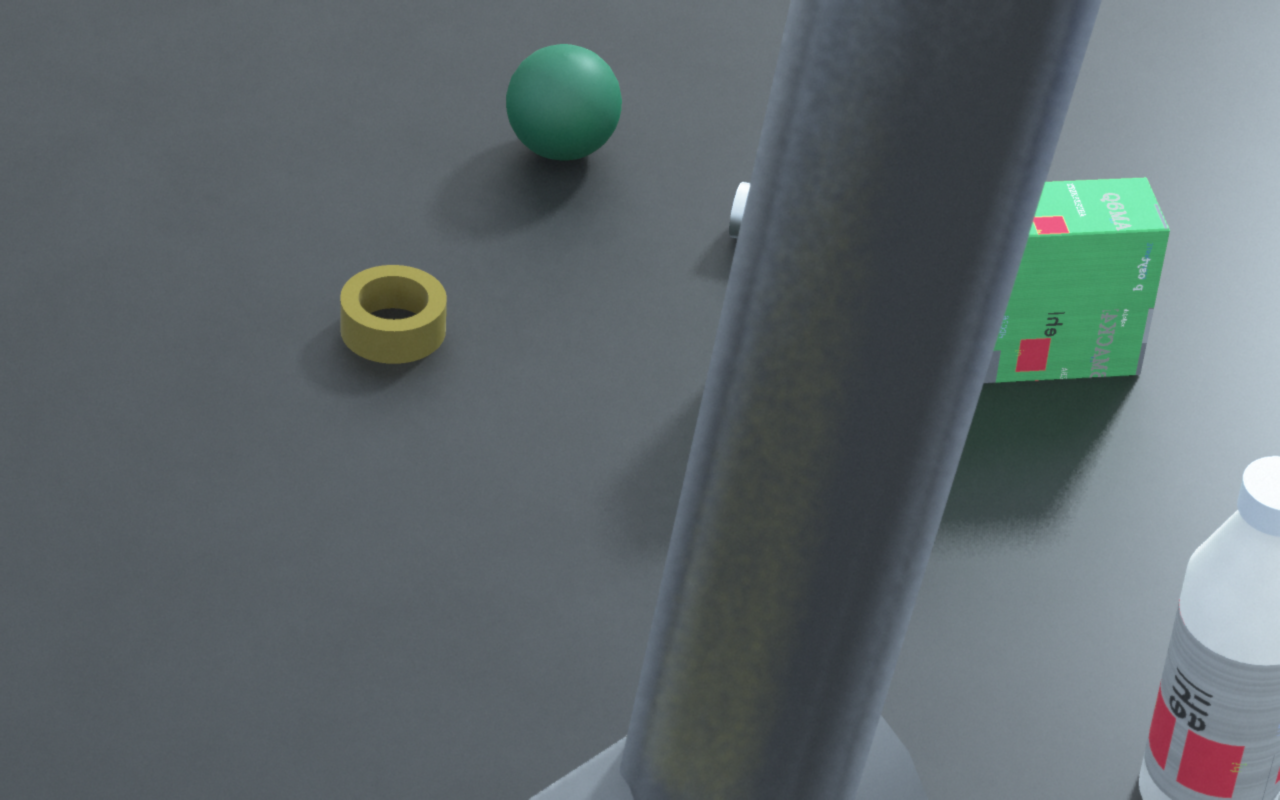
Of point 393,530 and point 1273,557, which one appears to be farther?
point 393,530

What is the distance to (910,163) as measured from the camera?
2.787 ft

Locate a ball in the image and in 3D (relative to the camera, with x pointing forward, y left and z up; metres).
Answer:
(563, 102), at (1.560, 0.037, 0.143)

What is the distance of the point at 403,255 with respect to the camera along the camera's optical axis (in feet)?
5.035

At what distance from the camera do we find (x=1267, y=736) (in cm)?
124.3

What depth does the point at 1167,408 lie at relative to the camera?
4.859 feet

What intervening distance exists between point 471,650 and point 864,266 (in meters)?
0.497

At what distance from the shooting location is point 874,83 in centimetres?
83.7

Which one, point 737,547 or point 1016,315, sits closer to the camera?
point 737,547

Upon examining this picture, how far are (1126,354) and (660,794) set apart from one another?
0.500 m

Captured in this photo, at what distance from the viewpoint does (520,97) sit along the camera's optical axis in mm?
1569

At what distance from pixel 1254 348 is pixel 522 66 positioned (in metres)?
0.376

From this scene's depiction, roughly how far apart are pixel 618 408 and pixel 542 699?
0.186 metres

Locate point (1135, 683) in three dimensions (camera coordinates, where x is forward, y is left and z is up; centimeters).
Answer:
(134.4, -20.5, -11.7)

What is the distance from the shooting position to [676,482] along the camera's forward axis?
142.3 centimetres

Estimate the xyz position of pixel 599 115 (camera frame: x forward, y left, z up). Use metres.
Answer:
(1.568, 0.020, 0.137)

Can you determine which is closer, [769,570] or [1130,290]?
[769,570]

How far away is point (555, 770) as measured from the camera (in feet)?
4.227
